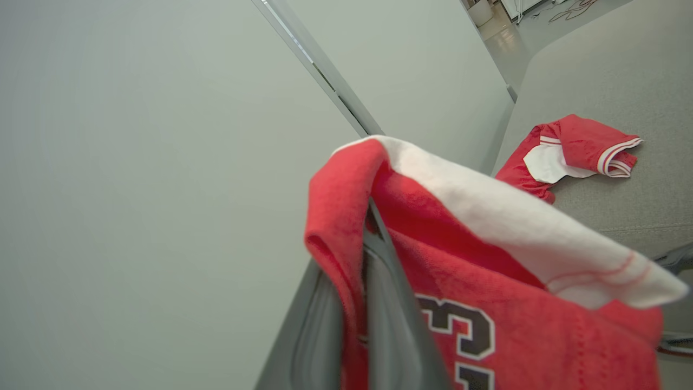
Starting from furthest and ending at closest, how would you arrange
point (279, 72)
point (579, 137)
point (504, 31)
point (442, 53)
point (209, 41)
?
point (504, 31), point (442, 53), point (279, 72), point (209, 41), point (579, 137)

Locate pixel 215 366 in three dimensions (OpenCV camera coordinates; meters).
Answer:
(-0.230, 0.319, 0.447)

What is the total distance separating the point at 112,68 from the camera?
16.37 inches

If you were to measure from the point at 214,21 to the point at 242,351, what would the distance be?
658 mm

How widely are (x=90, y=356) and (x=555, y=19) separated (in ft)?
11.600

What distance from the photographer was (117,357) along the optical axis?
36.9cm

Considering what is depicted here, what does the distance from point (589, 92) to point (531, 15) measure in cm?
313.8

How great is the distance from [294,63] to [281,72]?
5.0 centimetres

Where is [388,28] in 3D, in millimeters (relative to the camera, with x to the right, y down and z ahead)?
(139, -524, 869)

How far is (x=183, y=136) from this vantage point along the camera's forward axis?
0.468 metres

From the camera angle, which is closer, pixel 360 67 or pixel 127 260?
pixel 127 260

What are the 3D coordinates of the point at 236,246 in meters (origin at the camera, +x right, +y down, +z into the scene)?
(-0.210, 0.117, 0.500)

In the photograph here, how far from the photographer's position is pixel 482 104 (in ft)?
3.734

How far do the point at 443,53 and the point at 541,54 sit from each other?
1.206 ft

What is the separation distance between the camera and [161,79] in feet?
1.502

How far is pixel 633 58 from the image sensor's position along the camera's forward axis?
579mm

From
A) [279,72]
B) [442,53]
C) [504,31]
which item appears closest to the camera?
[279,72]

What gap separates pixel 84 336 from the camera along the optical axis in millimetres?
350

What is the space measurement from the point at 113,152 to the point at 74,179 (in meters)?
0.064

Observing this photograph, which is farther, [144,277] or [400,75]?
[400,75]

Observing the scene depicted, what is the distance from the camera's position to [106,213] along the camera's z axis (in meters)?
0.387

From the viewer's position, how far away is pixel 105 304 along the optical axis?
0.371m

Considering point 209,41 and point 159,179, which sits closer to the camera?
point 159,179
